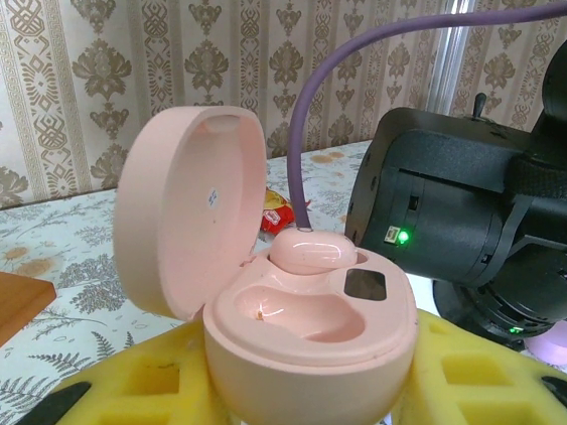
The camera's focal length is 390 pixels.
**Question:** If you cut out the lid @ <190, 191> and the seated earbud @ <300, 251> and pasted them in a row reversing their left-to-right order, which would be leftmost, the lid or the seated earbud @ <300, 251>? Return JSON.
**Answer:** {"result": "the seated earbud"}

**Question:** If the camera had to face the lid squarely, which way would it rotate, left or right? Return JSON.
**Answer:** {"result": "left"}

